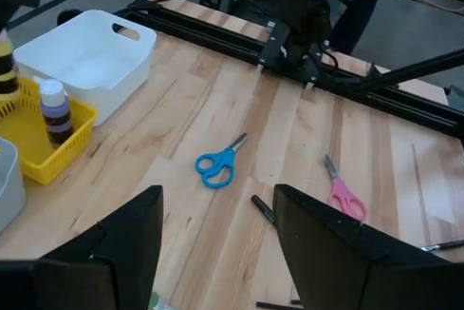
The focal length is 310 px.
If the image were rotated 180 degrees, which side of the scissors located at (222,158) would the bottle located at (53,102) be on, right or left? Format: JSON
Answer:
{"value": "right"}
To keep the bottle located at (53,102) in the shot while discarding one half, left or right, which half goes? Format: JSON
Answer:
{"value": "right"}
